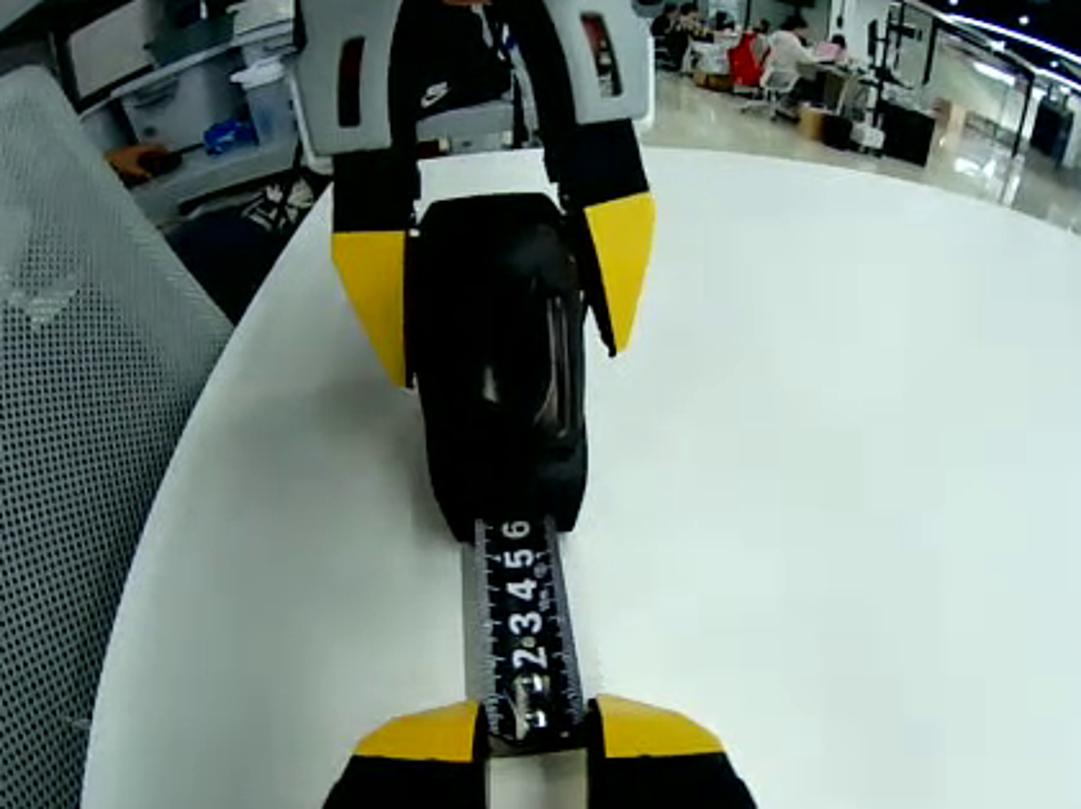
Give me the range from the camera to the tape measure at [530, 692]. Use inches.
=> The camera is 4.7 inches from the tape measure at [530, 692].
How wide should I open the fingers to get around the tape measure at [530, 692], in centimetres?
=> Looks like 2.4 centimetres.
